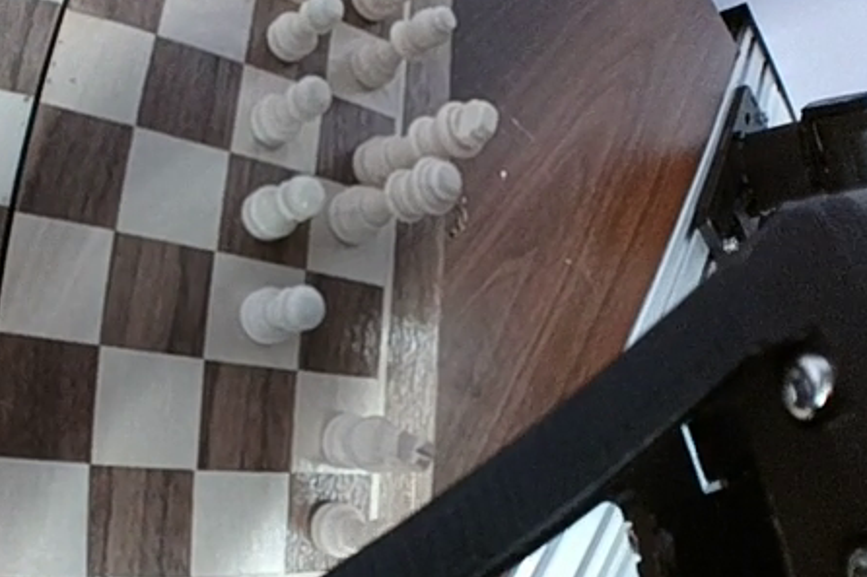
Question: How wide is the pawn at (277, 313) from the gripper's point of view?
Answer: Best guess: 15 millimeters.

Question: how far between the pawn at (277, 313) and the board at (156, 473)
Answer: Approximately 55 millimeters.

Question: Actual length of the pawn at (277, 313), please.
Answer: 24 millimeters or so.

